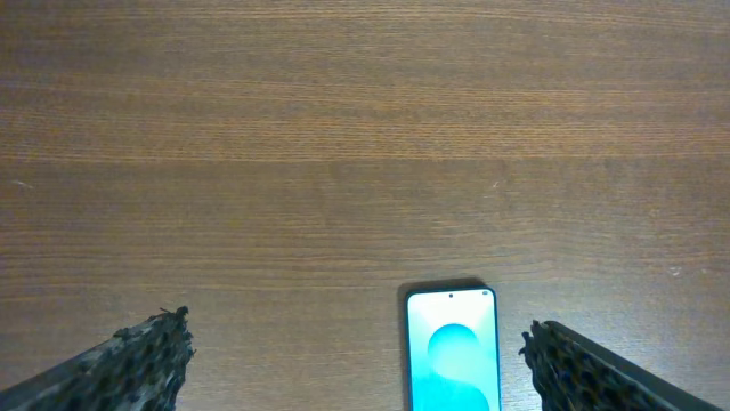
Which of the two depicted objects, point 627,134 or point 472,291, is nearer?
point 472,291

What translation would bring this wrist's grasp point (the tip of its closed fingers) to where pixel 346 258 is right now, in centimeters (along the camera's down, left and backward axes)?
(0.9, 1.5, -20.9)

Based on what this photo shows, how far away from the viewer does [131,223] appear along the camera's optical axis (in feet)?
0.954

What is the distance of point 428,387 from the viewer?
0.978 ft

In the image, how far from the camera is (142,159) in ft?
0.959

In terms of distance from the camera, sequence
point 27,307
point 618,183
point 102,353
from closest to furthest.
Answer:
point 102,353 → point 27,307 → point 618,183

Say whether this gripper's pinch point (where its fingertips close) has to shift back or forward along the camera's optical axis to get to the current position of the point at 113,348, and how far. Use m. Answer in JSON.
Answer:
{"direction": "back", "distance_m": 0.022}

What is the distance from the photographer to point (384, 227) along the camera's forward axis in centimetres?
30.7

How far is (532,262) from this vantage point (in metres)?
0.317

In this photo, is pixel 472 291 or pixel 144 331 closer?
pixel 144 331

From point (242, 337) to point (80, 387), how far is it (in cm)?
24.8

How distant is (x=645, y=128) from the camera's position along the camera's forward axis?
329 mm

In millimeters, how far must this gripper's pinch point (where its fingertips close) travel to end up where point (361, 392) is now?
239

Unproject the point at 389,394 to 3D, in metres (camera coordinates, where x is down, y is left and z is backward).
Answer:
(0.155, -0.020, -0.304)

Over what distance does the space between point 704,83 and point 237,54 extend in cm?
41.4

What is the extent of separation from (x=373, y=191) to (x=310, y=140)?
66 mm

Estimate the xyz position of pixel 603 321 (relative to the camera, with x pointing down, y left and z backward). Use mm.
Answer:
(101, -209, -321)

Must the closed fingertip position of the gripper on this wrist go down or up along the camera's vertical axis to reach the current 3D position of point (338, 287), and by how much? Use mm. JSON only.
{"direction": "down", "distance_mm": 32}

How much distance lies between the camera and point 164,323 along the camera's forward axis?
3.56 inches

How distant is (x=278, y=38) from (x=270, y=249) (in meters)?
0.173

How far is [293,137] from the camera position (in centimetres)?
30.2

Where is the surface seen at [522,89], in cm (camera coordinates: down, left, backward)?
(-10.1, -13.6, -32.0)

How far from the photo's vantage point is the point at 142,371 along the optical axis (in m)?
0.081

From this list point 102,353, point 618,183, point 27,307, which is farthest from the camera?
point 618,183

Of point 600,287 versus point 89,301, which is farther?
point 600,287

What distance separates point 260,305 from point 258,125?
0.478 feet

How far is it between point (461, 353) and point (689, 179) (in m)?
0.260
